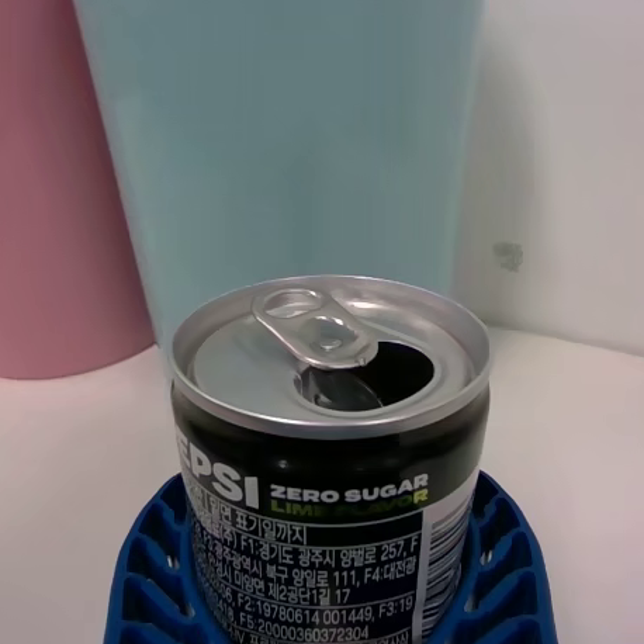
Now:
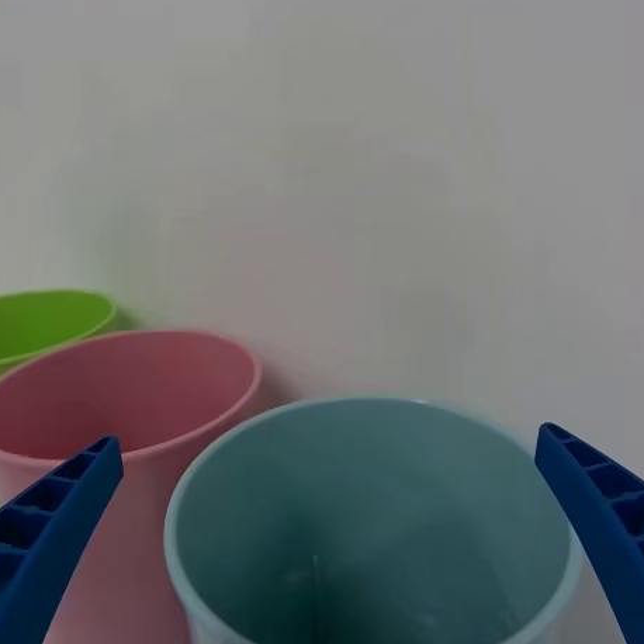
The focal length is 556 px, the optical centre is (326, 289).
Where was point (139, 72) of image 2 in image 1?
out of view
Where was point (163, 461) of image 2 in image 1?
out of view
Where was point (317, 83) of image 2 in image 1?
out of view
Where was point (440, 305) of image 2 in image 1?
out of view
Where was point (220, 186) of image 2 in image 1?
out of view
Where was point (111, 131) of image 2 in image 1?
out of view
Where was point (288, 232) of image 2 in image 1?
out of view
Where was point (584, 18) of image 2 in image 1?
out of view
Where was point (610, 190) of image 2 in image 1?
out of view
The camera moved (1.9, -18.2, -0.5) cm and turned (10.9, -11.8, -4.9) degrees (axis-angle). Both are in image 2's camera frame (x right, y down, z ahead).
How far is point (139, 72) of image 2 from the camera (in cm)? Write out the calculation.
In image 1: out of view, so can't triangulate
Depth ≈ 39.8 cm
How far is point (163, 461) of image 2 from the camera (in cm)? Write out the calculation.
In image 1: out of view, so can't triangulate
Depth ≈ 26.6 cm
